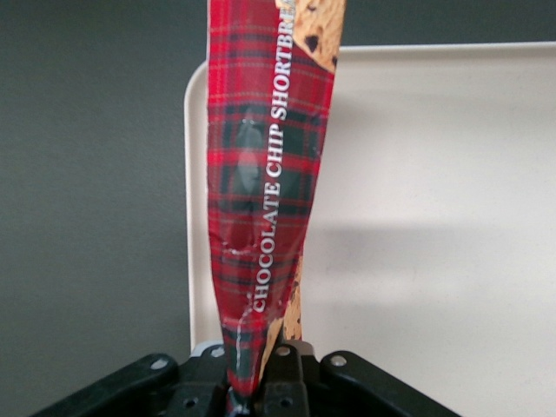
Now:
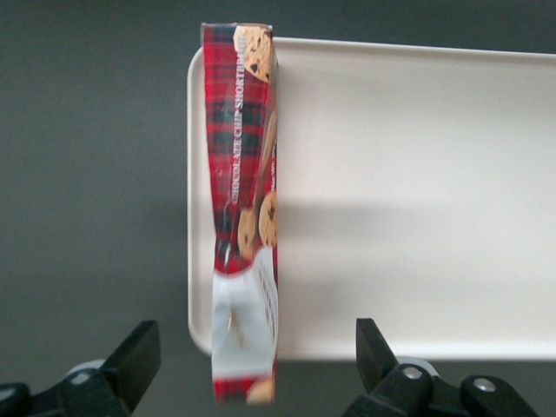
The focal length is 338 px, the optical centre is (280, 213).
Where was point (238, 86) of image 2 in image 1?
moved
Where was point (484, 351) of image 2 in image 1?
out of view
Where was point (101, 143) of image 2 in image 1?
[88, 189]
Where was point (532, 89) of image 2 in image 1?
out of view
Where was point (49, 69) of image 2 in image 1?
[31, 109]
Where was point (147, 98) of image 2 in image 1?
[139, 134]
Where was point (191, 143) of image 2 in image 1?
[191, 183]
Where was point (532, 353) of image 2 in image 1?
out of view
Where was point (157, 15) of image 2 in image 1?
[149, 39]
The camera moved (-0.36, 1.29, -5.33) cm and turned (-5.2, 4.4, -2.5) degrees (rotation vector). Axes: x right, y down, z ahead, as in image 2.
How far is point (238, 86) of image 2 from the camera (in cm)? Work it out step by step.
Same point in image 1: it moved, so can't triangulate
Depth ≈ 19.0 cm
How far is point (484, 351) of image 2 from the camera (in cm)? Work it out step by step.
Same point in image 1: out of view, so can't triangulate
Depth ≈ 31.0 cm
